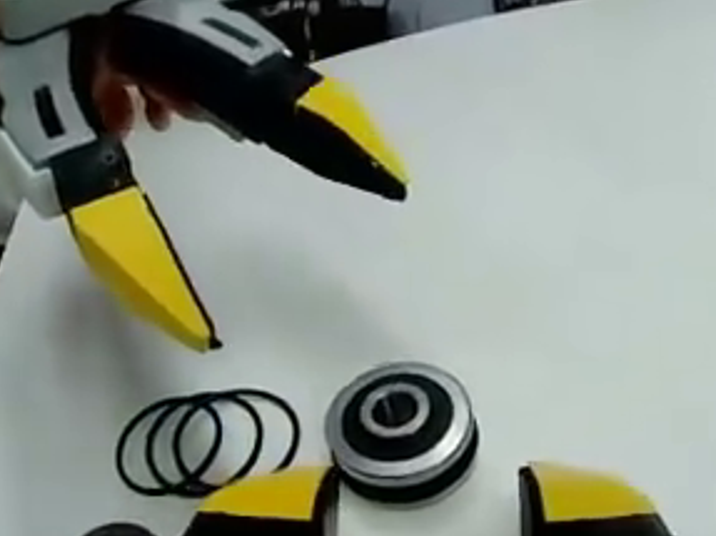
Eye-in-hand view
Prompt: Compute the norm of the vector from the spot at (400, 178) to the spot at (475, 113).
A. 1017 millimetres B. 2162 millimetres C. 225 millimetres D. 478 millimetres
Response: C. 225 millimetres

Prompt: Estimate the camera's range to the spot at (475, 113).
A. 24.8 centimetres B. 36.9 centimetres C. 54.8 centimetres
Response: B. 36.9 centimetres

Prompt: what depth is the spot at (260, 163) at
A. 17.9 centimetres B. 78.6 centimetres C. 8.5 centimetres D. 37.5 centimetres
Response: D. 37.5 centimetres

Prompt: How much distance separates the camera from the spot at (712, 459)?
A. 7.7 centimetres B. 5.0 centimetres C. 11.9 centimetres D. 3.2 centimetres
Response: C. 11.9 centimetres

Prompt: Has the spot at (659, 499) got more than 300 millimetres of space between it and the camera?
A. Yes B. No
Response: B. No

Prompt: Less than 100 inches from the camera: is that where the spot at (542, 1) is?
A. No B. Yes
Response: B. Yes

